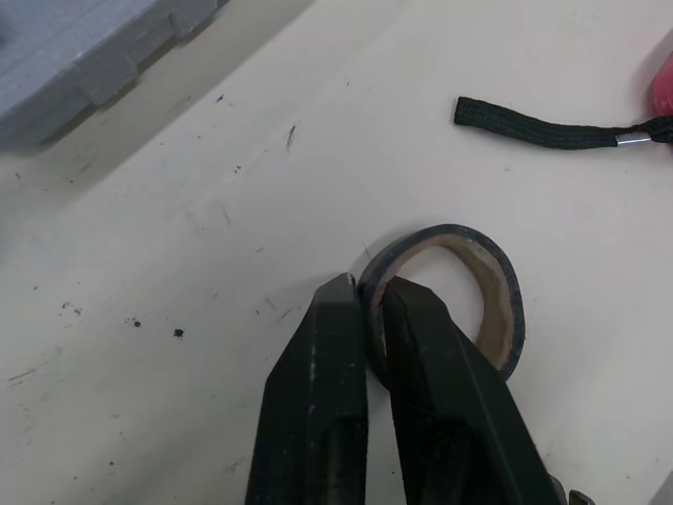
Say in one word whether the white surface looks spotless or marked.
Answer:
Marked
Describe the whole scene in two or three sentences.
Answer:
Two dark gripper fingers reach in from the bottom of the view over a white surface with dark specks and scuffs, with the wall of a dark ring-shaped roll between their tips. A black cord with a silver-coloured clasp runs to a pinkish-red object at the right edge. Part of a grey plastic object shows in the top left corner.
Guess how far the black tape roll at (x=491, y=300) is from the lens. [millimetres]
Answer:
108
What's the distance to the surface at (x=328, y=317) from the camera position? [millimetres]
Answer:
78
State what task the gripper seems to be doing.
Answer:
It seems to be grasping a roll of tape by its rim, either to pick it up or to put it down.
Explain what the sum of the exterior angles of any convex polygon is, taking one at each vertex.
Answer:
The exterior angles of any convex polygon, one at each vertex, add up to 360 degrees.
